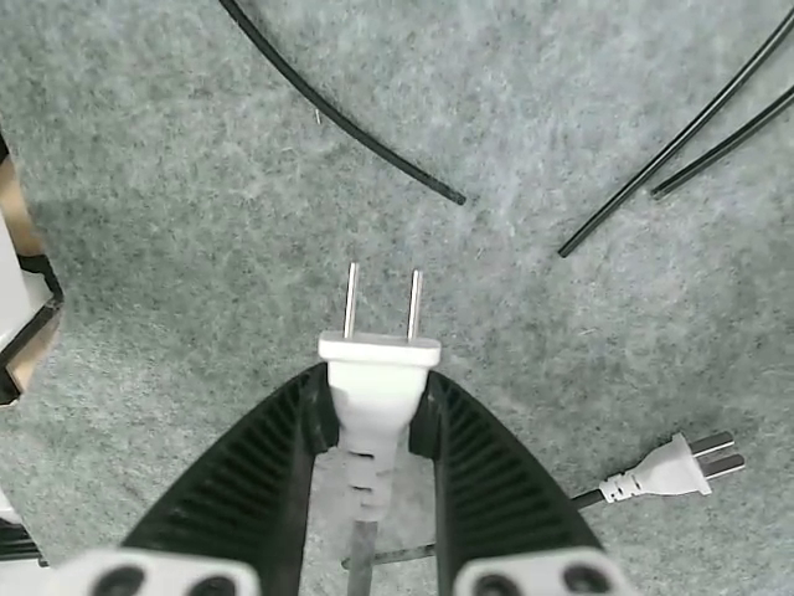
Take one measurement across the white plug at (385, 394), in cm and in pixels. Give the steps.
Real size ≈ 2.1 cm
Endpoints: (327, 374), (417, 406)
Apparent size = √((417 - 327)² + (406 - 374)²) = 96 px
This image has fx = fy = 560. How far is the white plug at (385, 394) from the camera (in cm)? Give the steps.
Distance = focal length × real size / apparent size = 560 × 2.1 / 96 = 12.2 cm
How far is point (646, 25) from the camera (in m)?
0.157
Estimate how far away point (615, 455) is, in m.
0.222
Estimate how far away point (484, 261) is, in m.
0.193
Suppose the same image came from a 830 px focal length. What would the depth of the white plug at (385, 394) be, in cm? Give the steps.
Distance = focal length × real size / apparent size = 830 × 2.1 / 96 = 18.2 cm
